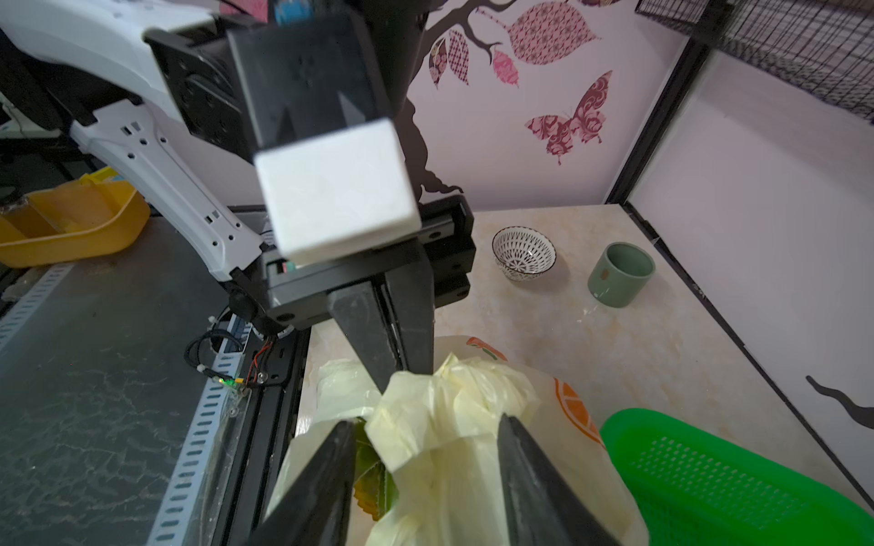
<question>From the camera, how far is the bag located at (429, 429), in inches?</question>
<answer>Approximately 4 in.</answer>
